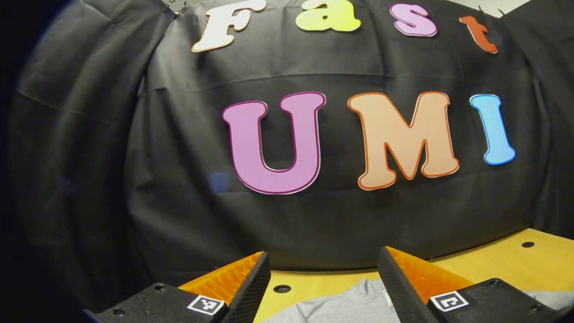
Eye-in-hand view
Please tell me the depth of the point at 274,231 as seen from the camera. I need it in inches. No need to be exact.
25 in
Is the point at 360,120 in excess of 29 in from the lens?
Nope
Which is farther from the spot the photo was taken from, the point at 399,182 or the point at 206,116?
The point at 206,116
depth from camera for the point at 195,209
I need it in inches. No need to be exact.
26 in
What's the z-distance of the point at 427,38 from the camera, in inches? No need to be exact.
22 in
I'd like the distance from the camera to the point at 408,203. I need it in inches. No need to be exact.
22 in
